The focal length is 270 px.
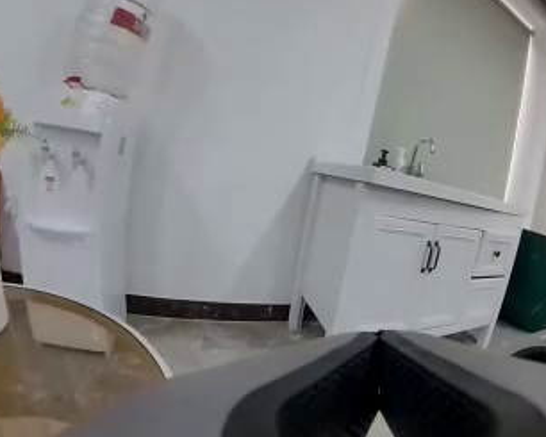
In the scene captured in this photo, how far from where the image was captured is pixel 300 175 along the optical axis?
1266 mm

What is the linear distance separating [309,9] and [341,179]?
0.881 meters

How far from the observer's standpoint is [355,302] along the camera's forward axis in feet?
2.880

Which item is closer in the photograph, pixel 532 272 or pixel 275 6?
pixel 275 6

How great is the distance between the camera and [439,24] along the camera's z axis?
4.160ft

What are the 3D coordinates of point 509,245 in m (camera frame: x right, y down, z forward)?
(1.130, 0.163, 0.978)

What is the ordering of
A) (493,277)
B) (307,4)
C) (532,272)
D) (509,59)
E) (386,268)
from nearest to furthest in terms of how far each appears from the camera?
(386,268)
(493,277)
(307,4)
(532,272)
(509,59)

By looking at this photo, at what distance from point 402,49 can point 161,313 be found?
1893mm

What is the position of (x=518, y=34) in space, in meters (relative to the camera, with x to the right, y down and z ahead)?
(2.011, -1.667, 1.370)

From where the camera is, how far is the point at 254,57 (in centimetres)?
112.9

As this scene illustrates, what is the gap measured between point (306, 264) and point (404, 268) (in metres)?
0.497

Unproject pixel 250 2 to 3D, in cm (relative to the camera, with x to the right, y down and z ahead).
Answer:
(-17.3, -96.4, 106.6)

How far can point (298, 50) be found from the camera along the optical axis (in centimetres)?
114.2

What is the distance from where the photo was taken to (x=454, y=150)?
4.806ft

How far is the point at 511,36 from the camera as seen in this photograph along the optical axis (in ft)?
4.485

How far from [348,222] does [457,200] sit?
433 millimetres

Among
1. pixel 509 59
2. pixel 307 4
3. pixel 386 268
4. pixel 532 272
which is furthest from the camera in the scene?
pixel 509 59

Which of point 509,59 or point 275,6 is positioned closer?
point 275,6

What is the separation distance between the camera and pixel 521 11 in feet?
4.135

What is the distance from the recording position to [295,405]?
0.066 metres

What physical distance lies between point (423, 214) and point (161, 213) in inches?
41.89

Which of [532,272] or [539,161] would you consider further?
[539,161]

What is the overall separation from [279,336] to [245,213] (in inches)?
23.27
